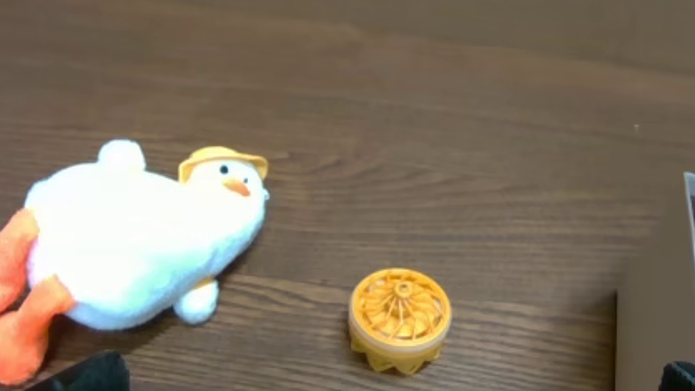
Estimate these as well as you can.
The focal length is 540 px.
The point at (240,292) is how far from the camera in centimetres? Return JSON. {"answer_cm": 30.4}
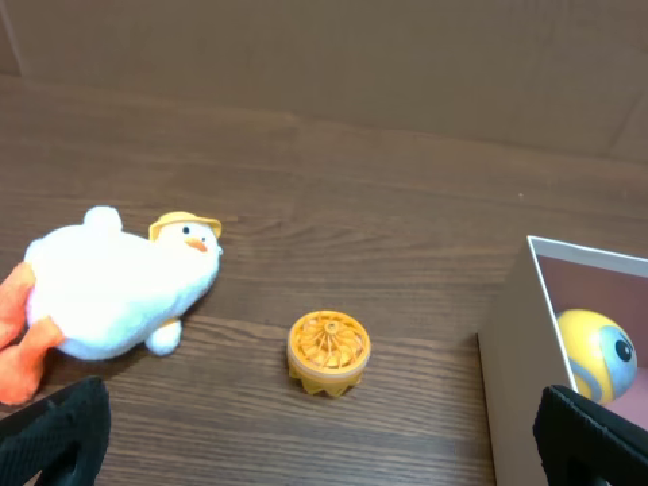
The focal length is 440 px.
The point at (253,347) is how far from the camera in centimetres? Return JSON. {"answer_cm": 29.1}
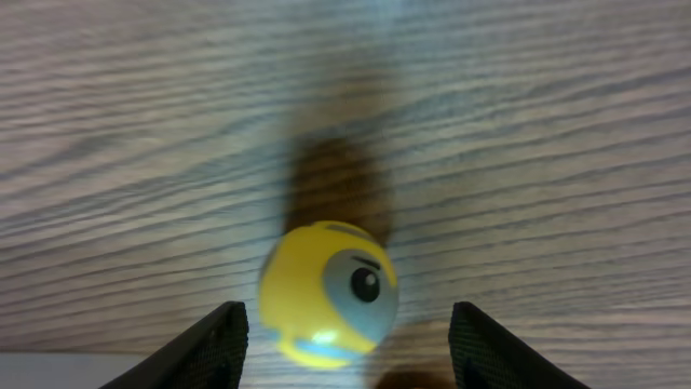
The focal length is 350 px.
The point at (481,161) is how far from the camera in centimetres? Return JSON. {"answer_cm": 15.7}
